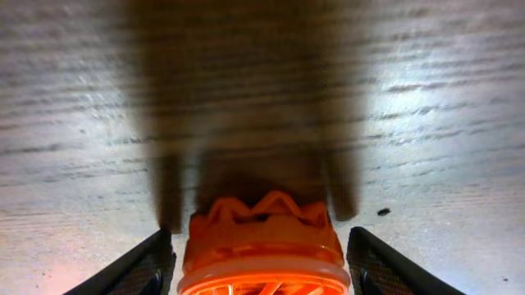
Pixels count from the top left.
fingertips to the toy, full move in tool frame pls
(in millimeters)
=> right by 1, up by 23, back by 21
